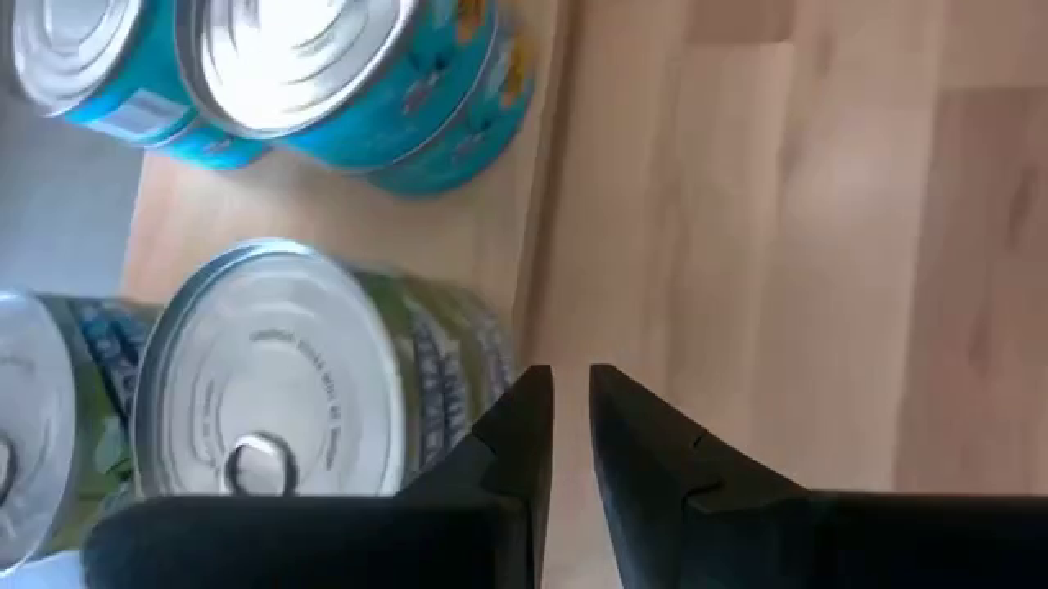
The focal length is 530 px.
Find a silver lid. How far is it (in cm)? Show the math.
Location: (38, 398)
Edge pixels: (37, 301), (37, 552)
Span in pixels = 552 − 301 = 251 px
Real span ≈ 7.1 cm
Depth = focal length × real span / span in pixels = 530 × 7.1 / 251 = 15.0 cm
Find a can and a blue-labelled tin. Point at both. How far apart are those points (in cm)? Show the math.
Can: at (282, 326), depth ≈ 12.4 cm
Blue-labelled tin: at (336, 76), depth ≈ 12.1 cm
Gap in the image plane ≈ 5.9 cm
Depth gap = 12.4 − 12.1 = 0.3 cm
Total distance = √(gap in the image plane² + depth gap²) = √(5.9² + 0.3²) = 5.9 cm
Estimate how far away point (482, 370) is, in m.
0.169
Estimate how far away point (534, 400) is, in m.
0.086
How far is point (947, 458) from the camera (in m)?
0.160
